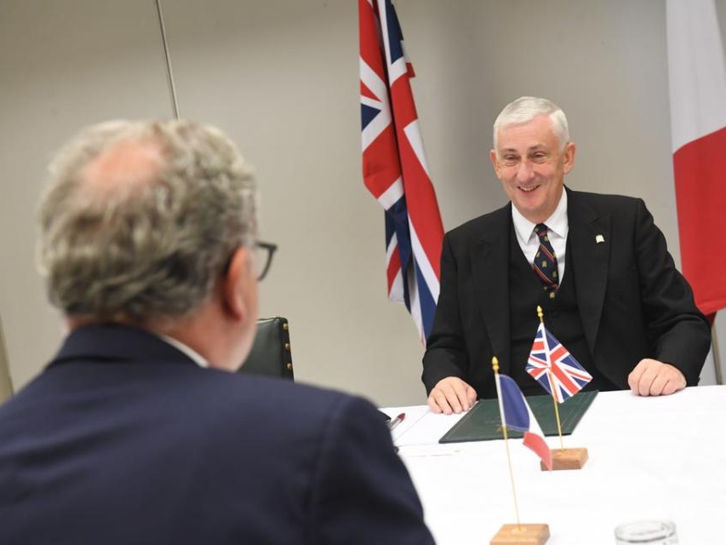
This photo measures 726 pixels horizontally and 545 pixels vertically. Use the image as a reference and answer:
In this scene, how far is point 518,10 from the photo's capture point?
168 inches

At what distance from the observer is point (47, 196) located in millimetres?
960

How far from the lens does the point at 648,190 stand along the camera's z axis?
4193 millimetres

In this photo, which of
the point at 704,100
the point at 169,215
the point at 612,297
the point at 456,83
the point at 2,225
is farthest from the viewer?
the point at 2,225

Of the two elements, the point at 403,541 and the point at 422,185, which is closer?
the point at 403,541

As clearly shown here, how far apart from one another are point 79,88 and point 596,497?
13.6ft

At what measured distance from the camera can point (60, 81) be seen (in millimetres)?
5041

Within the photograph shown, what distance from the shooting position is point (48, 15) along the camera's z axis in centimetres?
502

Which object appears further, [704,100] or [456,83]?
[456,83]

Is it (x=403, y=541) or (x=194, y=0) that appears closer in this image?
(x=403, y=541)

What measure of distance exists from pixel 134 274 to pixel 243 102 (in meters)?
3.99

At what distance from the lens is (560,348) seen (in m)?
2.17

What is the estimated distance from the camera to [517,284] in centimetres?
318

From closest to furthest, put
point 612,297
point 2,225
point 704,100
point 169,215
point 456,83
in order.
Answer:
point 169,215 < point 612,297 < point 704,100 < point 456,83 < point 2,225

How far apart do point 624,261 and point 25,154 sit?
355 cm

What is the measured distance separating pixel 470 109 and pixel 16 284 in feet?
9.14

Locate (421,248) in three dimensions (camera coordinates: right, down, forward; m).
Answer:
(0.26, -0.11, 4.05)

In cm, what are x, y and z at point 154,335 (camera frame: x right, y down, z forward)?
(-22, 7, 96)

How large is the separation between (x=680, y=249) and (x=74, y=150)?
3.21 metres

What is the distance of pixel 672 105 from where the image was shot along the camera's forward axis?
3750 millimetres

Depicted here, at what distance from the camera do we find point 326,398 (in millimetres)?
907

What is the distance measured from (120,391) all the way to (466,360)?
236 centimetres

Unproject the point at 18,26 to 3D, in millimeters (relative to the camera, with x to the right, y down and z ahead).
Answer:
(-1911, -1361, 5062)
